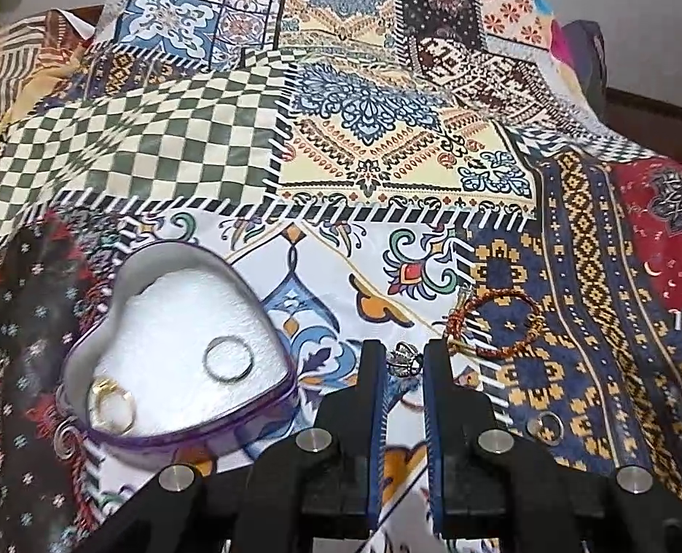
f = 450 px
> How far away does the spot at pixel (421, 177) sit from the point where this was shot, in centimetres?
26.7 centimetres
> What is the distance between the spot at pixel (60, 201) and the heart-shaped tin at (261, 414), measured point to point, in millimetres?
176 millimetres
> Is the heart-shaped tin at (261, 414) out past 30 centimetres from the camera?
nope
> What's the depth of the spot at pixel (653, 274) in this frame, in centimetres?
26.9 centimetres
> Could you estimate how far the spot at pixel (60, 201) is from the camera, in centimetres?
22.5 centimetres
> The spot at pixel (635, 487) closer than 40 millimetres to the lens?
nope
